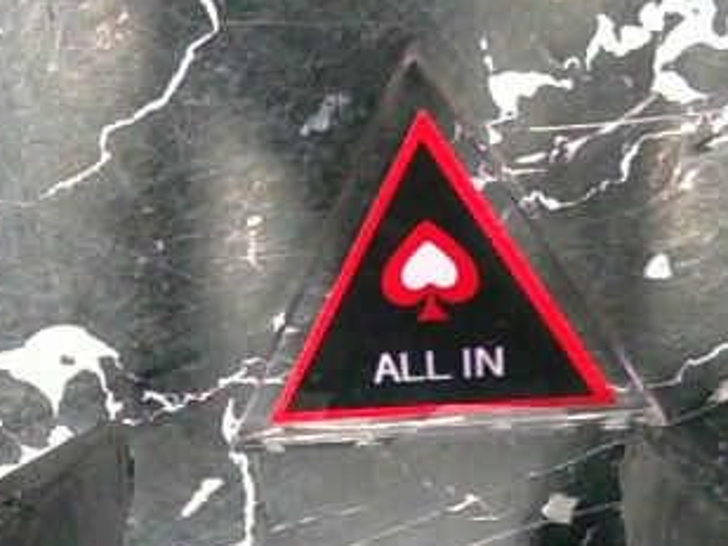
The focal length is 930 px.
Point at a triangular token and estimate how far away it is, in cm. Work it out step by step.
Location: (434, 330)
Opposite edges: (243, 424), (534, 232)
Size in pixels = sqrt((534 - 243)^2 + (424 - 232)^2) = 349 px
True size: about 5.9 cm
Distance = focal length * true size / size in pixels = 930 * 5.9 / 349 = 15.7 cm
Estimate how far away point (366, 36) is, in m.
0.13
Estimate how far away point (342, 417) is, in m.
0.15
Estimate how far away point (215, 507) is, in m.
0.17
